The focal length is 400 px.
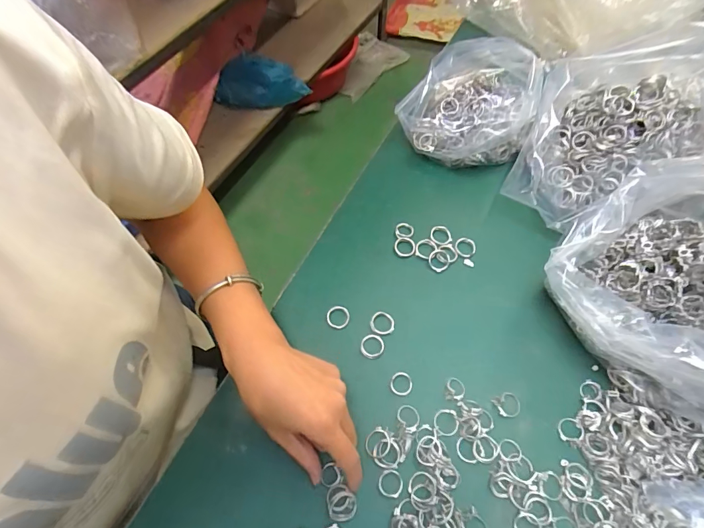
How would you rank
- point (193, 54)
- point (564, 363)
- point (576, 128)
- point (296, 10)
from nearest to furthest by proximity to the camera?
point (564, 363), point (576, 128), point (193, 54), point (296, 10)

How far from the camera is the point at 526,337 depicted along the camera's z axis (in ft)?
1.29

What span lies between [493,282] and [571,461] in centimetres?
17.1

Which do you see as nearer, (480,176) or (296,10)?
(480,176)

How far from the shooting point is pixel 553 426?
0.35 metres

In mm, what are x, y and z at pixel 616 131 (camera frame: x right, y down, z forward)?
(278, -139, 419)

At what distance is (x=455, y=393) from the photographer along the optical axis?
355 mm

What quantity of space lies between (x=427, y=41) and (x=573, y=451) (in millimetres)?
1680

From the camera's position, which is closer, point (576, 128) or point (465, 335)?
point (465, 335)

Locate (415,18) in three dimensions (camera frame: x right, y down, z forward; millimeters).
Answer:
(271, -1038, 1690)

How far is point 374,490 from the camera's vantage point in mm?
320

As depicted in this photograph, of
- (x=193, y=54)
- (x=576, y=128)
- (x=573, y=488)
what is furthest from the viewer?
(x=193, y=54)

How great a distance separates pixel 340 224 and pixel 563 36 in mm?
430

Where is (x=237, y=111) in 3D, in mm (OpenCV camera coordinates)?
(-350, -468, 1220)

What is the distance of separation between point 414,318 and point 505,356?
9.3cm

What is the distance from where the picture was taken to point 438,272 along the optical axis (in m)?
0.42

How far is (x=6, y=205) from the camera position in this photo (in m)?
0.18

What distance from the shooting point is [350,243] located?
0.43 meters

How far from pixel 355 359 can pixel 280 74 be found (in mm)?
1021

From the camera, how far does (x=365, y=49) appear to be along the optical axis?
5.364 ft

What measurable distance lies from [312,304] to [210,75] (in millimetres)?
1077

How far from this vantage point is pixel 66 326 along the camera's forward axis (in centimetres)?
19.5

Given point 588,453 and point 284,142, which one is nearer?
point 588,453
